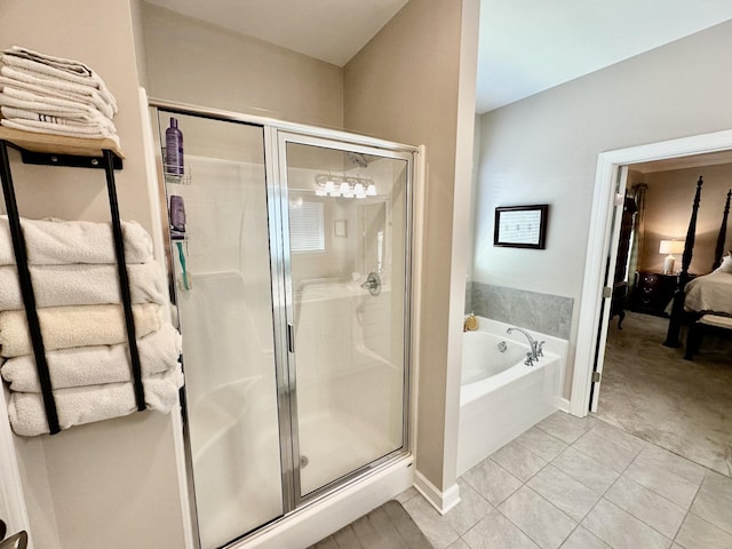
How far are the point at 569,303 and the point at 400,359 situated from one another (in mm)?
1654

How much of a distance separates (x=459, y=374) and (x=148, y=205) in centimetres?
151

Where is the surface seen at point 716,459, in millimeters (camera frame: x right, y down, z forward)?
(2302, 1213, 1865)

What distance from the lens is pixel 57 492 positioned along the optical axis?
0.79 meters

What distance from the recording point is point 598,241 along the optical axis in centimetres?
215

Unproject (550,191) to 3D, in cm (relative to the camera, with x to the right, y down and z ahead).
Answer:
(159, -71, 244)

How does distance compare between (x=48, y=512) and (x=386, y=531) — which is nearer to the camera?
(x=48, y=512)

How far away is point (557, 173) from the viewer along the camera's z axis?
7.83ft

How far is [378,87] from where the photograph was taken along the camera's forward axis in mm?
1756

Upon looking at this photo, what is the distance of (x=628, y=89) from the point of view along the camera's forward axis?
1978 millimetres

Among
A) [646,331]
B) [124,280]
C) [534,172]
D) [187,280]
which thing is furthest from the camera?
[646,331]

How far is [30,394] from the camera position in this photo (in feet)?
2.22

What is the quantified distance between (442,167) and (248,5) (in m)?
1.34

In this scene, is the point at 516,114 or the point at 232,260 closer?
the point at 232,260

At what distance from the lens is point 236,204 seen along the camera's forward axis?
62.2 inches

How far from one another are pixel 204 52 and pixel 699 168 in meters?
7.09

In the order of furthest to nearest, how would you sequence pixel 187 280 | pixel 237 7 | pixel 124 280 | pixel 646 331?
pixel 646 331, pixel 237 7, pixel 187 280, pixel 124 280

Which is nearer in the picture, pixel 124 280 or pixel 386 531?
pixel 124 280

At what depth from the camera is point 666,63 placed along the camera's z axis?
1814 millimetres

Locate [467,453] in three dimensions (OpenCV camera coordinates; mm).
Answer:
(648, 1145, 1817)

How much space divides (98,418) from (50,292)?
35cm

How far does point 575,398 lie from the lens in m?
2.35

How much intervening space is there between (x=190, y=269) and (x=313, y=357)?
2.97 ft
